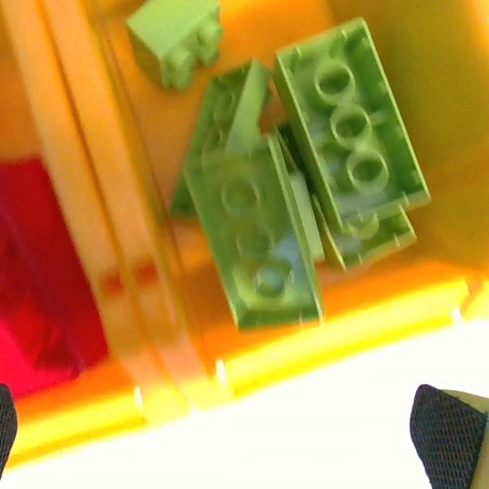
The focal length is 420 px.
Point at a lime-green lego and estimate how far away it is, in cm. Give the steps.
Pixel: (330, 80)
Edges: (313, 38), (379, 215)
Size in pixels = sqrt((379 - 313)^2 + (215 - 38)^2) = 189 px
Real size ≈ 6.4 cm
Distance from the camera = focal length * real size / size in pixels = 420 * 6.4 / 189 = 14.2 cm
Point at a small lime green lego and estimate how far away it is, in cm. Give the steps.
Pixel: (369, 238)
Edges: (323, 236), (404, 211)
Size in pixels = sqrt((404 - 323)^2 + (236 - 211)^2) = 85 px
Real size ≈ 3.3 cm
Distance from the camera = focal length * real size / size in pixels = 420 * 3.3 / 85 = 16.3 cm
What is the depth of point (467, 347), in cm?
18.7
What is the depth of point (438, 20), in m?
0.126
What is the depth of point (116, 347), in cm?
11.0
